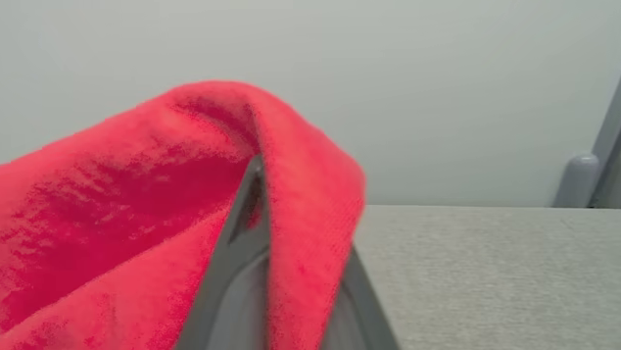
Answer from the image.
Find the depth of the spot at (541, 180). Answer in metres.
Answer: 0.638 metres
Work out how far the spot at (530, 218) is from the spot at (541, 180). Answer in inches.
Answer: 11.3 inches
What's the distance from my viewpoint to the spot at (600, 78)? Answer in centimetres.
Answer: 53.9 centimetres
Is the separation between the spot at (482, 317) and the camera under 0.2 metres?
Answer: nope
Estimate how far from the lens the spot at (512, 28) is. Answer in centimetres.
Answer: 49.7 centimetres
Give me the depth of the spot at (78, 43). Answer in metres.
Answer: 0.495 metres
